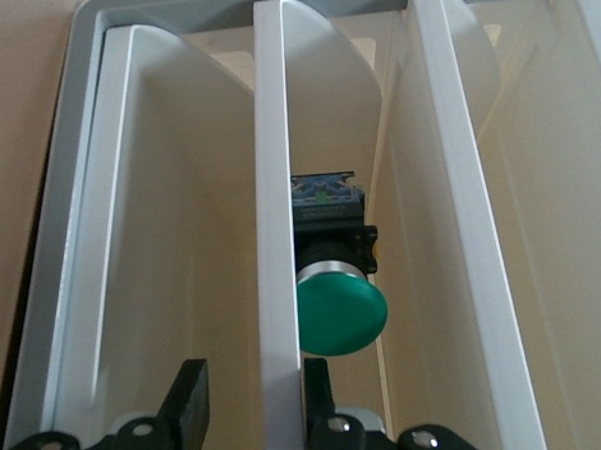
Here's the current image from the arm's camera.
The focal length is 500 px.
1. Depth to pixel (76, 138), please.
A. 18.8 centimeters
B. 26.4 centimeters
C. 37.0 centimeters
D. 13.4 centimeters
A
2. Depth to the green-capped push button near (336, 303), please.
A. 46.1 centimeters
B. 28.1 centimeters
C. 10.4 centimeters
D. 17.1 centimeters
D
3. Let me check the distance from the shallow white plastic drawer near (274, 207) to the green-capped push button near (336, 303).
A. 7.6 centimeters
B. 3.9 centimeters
B
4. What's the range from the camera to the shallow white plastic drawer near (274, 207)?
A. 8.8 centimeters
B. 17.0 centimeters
B
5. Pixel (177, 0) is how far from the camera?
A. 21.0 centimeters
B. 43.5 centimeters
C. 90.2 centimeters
A
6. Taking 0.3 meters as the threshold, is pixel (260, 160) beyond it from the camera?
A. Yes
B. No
B
